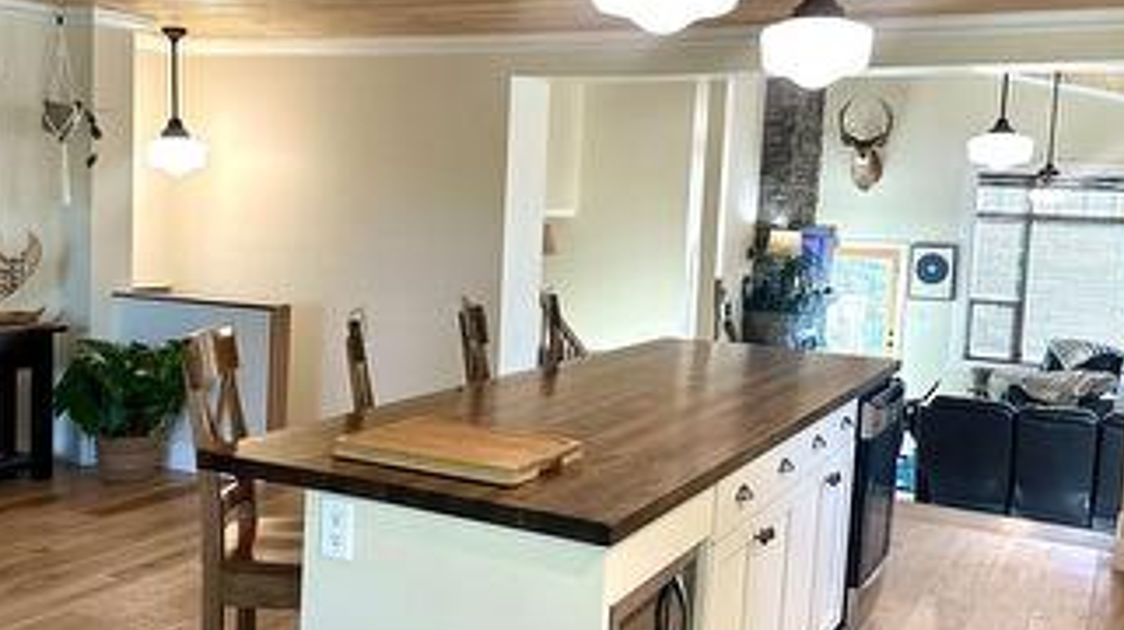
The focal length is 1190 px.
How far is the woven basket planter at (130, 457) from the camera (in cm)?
583.6
